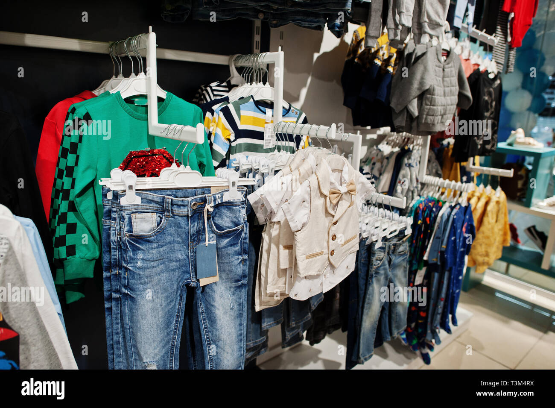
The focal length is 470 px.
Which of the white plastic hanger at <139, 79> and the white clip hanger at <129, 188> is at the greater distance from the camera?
white plastic hanger

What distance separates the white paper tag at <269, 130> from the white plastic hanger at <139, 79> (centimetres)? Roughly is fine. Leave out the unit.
39

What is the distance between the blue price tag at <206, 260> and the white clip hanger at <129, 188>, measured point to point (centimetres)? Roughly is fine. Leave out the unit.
23

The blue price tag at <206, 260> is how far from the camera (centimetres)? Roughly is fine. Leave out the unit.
105

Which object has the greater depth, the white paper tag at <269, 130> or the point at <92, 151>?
white paper tag at <269, 130>

